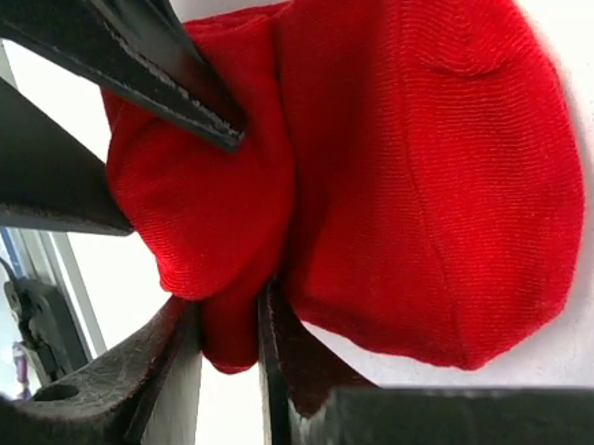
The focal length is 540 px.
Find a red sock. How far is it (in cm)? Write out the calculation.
Position in the image: (400, 179)
Endpoints: (155, 256), (567, 114)
Apparent size = √((567 − 155)² + (256 − 114)²) = 436 px
Physical size ≈ 8.5 cm
Depth = focal length × physical size ÷ apparent size = 540 × 8.5 ÷ 436 = 10.5 cm
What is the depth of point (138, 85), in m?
0.094
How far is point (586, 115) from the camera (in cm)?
9.0
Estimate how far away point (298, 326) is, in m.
0.106
